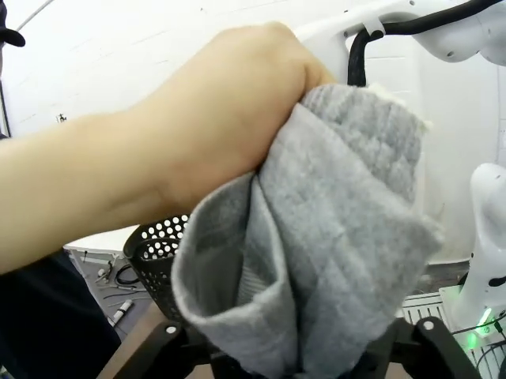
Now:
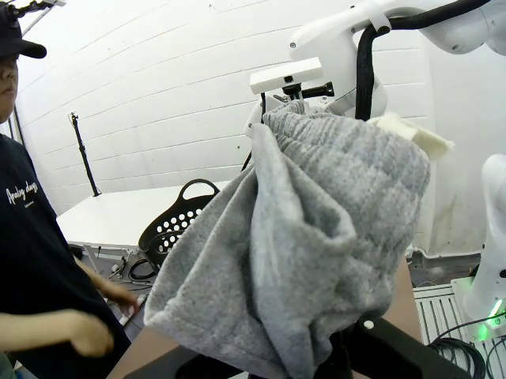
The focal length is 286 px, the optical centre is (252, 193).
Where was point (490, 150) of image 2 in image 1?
[478, 159]
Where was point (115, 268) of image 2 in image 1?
[102, 273]
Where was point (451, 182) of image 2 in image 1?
[439, 190]
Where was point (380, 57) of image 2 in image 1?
[369, 64]
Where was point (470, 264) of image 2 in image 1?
[458, 271]
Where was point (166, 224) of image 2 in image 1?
[151, 230]
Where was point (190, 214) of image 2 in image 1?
[175, 220]
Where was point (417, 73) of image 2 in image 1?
[407, 82]
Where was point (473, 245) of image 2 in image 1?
[461, 253]
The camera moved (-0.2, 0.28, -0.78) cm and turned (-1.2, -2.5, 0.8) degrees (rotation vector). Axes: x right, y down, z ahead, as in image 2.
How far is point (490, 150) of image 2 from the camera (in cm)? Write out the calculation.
In image 1: (478, 159)
Lens distortion: too large to triangulate
Estimated depth ~ 136.2 cm
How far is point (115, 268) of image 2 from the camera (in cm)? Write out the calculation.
In image 1: (102, 273)
Lens distortion: too large to triangulate
Estimated depth ~ 240.0 cm
